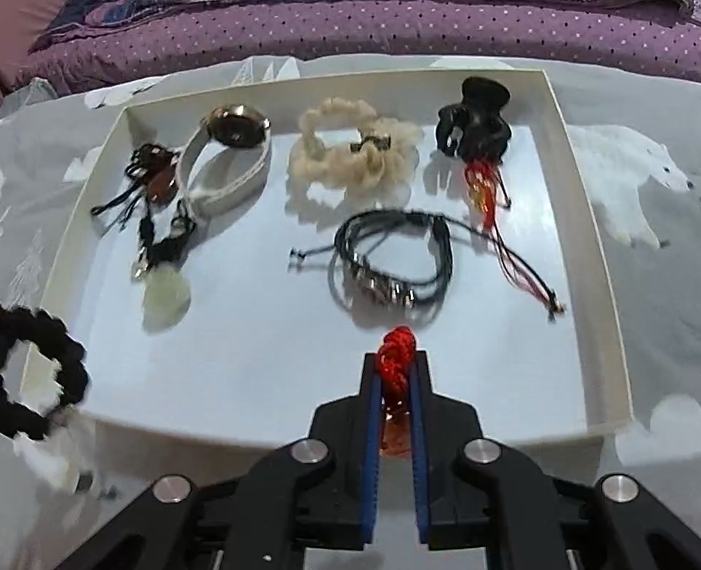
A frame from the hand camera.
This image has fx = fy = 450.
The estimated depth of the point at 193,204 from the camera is 0.265 metres.
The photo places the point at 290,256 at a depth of 0.258 metres.
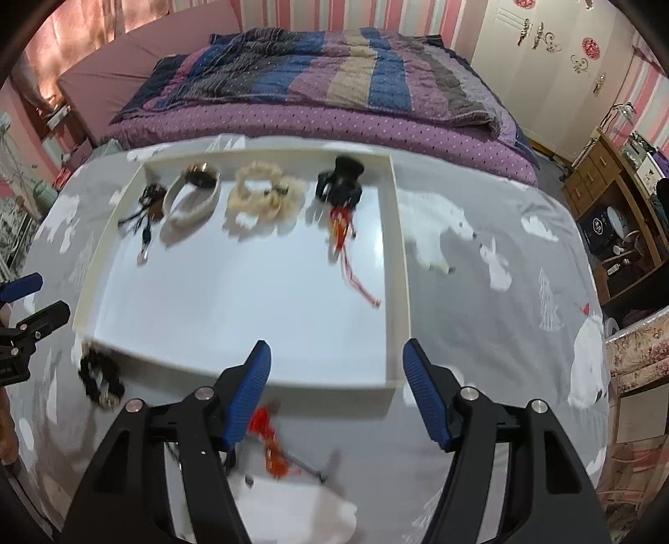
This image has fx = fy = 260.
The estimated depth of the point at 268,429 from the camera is 0.168 metres.
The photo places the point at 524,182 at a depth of 0.784 metres.
